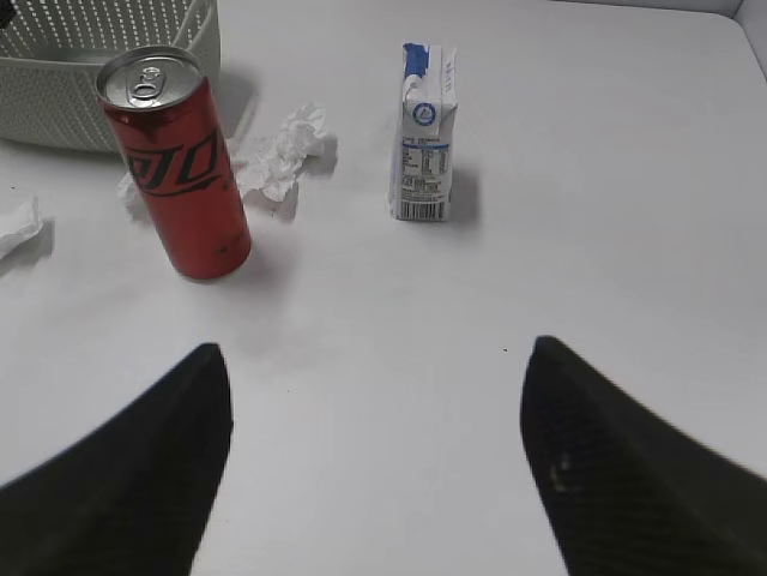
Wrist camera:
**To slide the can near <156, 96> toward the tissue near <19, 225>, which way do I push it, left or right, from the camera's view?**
left

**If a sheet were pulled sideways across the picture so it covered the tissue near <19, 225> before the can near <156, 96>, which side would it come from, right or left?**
left

